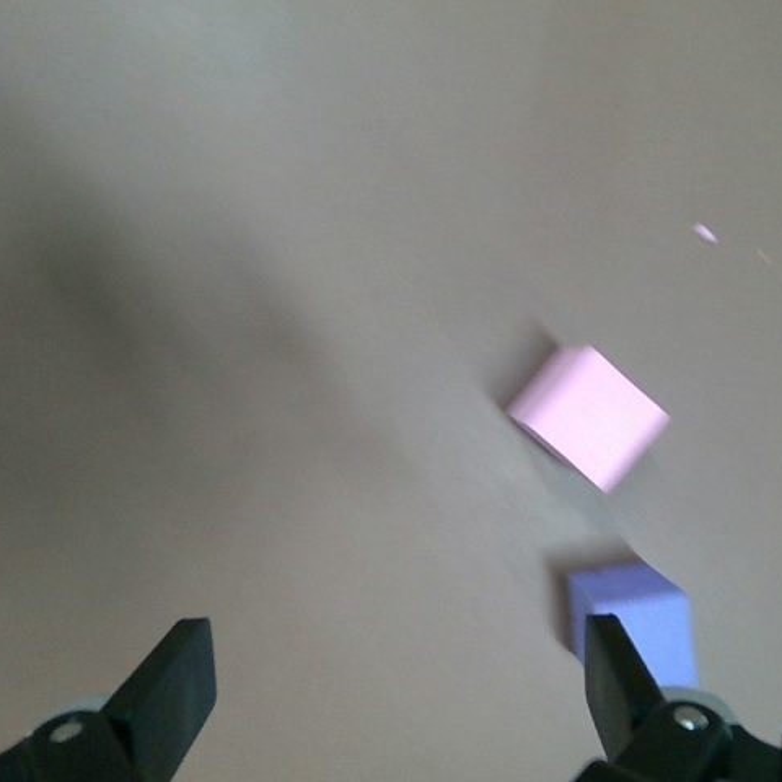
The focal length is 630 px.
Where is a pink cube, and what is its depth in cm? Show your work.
Position in the image: (580, 408)
Edge pixels: (555, 453), (622, 375)
Size in the image = √((622 - 555)² + (453 - 375)²) = 103 px
Real size ≈ 6.1 cm
Depth = focal length · real size / size in the image = 630 · 6.1 / 103 = 37.3 cm
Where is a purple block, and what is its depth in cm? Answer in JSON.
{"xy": [650, 606], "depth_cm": 38.3}
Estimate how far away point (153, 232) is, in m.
0.405
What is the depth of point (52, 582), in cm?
40.4
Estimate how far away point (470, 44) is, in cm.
42.1
